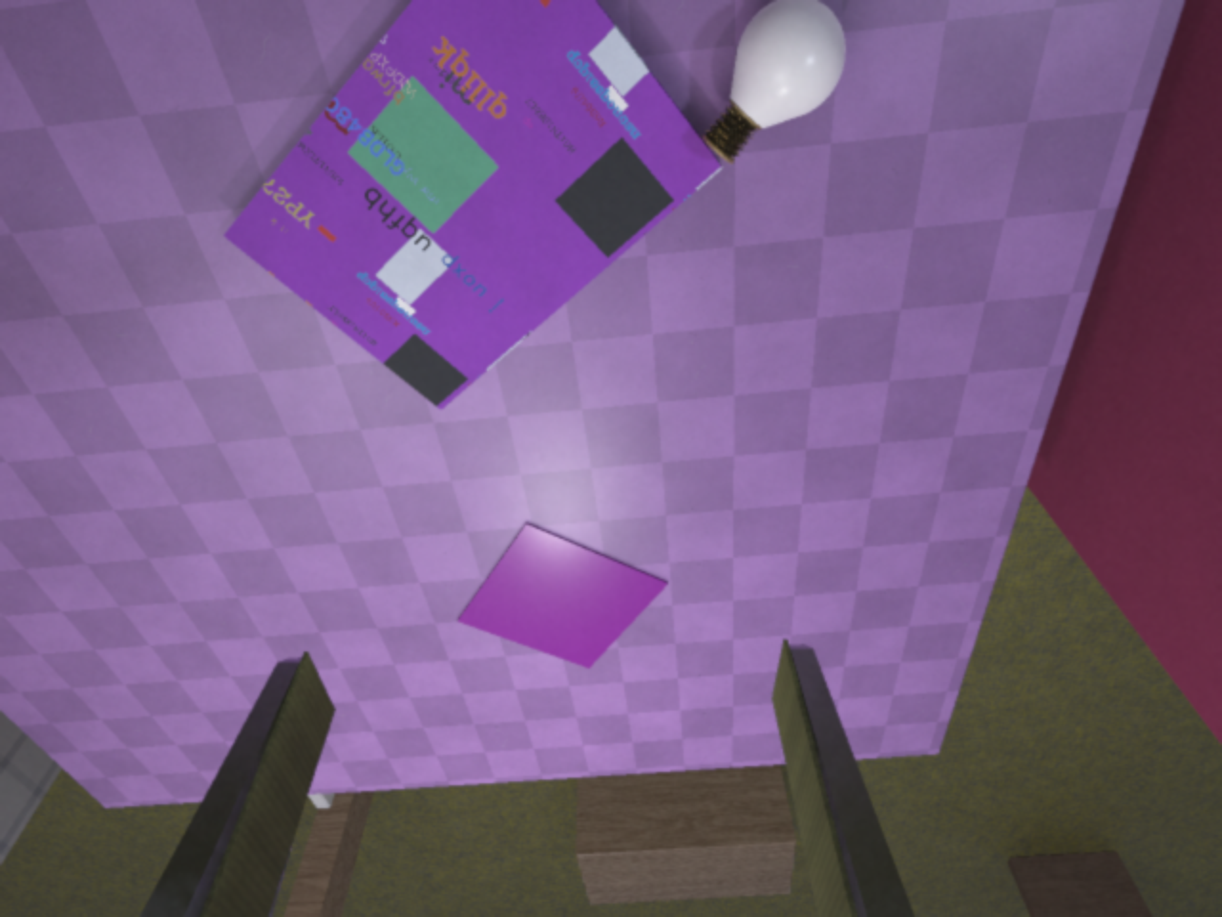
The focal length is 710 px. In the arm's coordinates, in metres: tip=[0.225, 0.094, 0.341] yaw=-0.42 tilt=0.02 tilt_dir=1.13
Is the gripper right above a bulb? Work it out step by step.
Bulb: at (779, 71)
Where the gripper would land: (583, 171)
Gap right in the image ~ 0.071 m
Gap up in the image ~ 0.037 m
Image right, in the arm's axes = (cos(yaw), sin(yaw)) = (cos(-0.42), sin(-0.42)) = (0.913, -0.408)
Image up, in the arm's axes = (-sin(yaw), cos(yaw)) = (0.408, 0.913)
Move = gap right * image right + gap up * image up = 0.071 * (0.913, -0.408) + 0.037 * (0.408, 0.913) = (0.080, 0.005) m
Goal = tip + move = (0.225, 0.094) + (0.080, 0.005) = (0.305, 0.099) m
Length of the move = sqrt(0.080**2 + 0.005**2) = 0.080 m
Lined up (within 0.02 m)? 0.080 >= 0.02, so no
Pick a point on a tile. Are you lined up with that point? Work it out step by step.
Tile: at (560, 597)
Where the gripper would land: (583, 171)
Gap right in the image ~ -0.030 m
Gap up in the image ~ -0.266 m
Image right, in the arm's axes = (cos(yaw), sin(yaw)) = (cos(-0.42), sin(-0.42)) = (0.913, -0.408)
Image up, in the arm's axes = (-sin(yaw), cos(yaw)) = (0.408, 0.913)
Move = gap right * image right + gap up * image up = -0.030 * (0.913, -0.408) + (-0.266) * (0.408, 0.913) = (-0.136, -0.231) m
Goal = tip + move = (0.225, 0.094) + (-0.136, -0.231) = (0.089, -0.137) m
Length of the move = sqrt((-0.136)**2 + (-0.231)**2) = 0.268 m
Lined up (within 0.02 m)? 0.268 >= 0.02, so no
